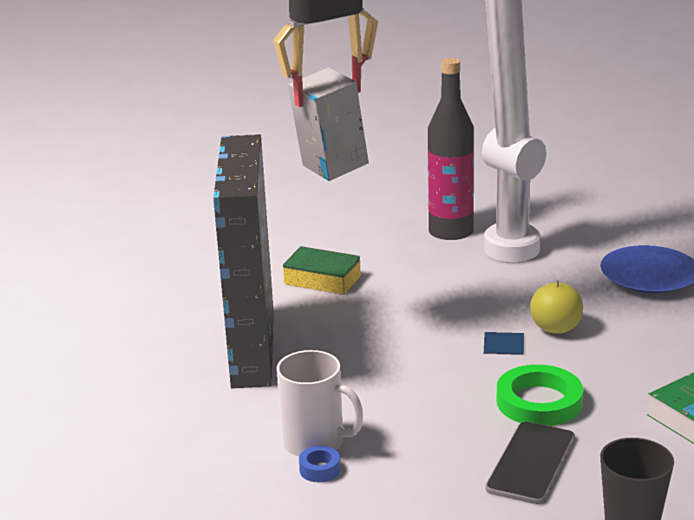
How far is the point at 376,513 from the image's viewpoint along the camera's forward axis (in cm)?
162.0

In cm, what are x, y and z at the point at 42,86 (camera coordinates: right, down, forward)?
(-67.7, -38.6, 299.9)

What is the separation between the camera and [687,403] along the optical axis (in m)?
1.742

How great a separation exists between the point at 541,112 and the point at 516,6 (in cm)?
78.7

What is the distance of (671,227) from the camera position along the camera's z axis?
2266mm

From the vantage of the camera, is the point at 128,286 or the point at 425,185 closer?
the point at 128,286

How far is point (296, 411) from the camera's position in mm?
1696

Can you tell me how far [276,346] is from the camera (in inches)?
77.65

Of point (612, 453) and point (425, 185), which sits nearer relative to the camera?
point (612, 453)

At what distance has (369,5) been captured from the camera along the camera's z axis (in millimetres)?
3443

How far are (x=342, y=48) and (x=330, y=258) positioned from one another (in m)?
1.129

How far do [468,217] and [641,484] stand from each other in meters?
0.841

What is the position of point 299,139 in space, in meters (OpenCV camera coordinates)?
(-0.066, -0.168, 1.879)

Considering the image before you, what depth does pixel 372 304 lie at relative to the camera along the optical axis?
207.1 cm

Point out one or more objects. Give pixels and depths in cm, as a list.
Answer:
- phone (530, 463): 168.4 cm
- box (245, 260): 178.3 cm

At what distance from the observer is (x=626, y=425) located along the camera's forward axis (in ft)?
5.778

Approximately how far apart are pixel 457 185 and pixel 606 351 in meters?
0.424
